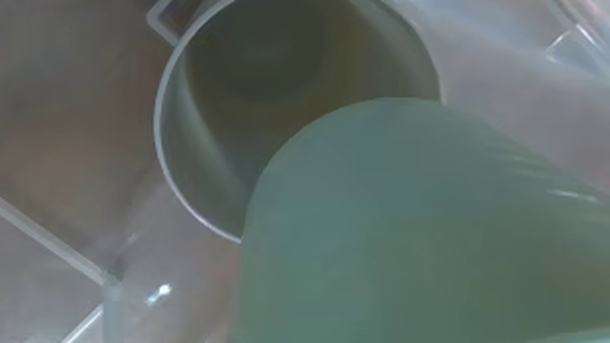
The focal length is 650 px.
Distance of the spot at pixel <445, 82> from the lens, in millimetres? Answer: Estimated at 275 millimetres.
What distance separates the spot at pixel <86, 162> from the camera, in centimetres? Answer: Its depth is about 26.4 centimetres.
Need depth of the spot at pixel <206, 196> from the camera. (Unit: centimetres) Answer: It's roughly 27.2 centimetres from the lens.
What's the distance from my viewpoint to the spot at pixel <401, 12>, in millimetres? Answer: Its depth is about 259 millimetres.
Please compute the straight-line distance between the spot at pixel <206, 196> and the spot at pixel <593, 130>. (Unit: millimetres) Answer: They're about 171 millimetres apart.
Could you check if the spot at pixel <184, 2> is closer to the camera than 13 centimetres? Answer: no
